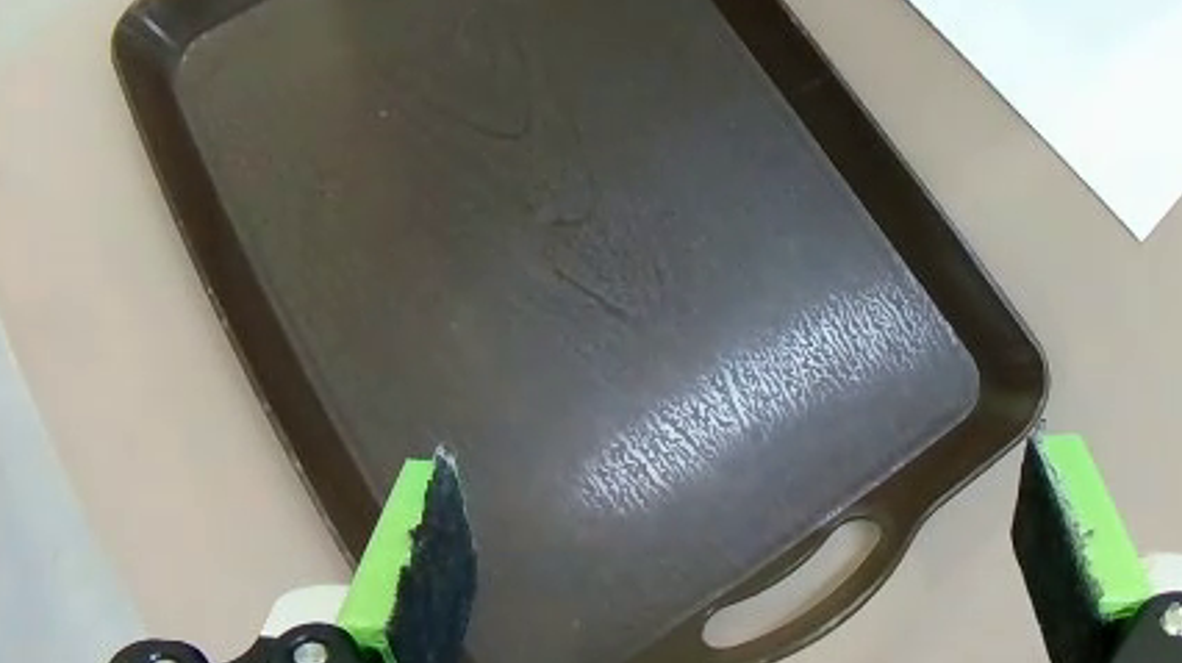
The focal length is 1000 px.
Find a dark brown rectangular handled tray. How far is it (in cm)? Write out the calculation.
Pixel: (528, 192)
Edges: (287, 435), (832, 72)
Size in pixels = √((832 - 287)² + (435 - 72)²) = 655 px
Physical size ≈ 28.9 cm
Depth = focal length × physical size / size in pixels = 1000 × 28.9 / 655 = 44.1 cm
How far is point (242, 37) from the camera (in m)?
0.447
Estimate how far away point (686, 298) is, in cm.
43.3
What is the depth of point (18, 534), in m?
1.147
